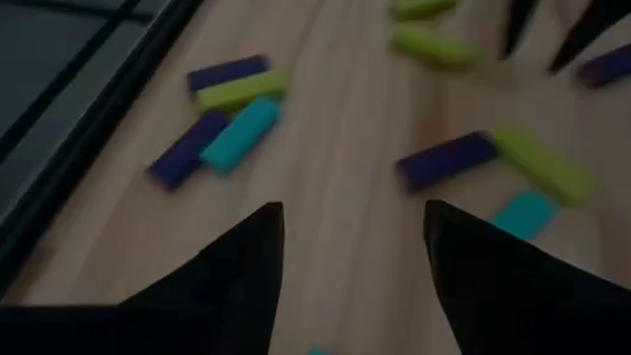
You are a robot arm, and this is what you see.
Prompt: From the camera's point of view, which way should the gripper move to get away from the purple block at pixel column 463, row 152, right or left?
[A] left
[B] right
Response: [A] left

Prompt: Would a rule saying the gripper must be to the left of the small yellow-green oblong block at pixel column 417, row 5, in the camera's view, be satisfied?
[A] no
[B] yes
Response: [B] yes

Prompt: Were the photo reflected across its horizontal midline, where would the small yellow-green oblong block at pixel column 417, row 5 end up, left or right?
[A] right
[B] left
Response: [A] right

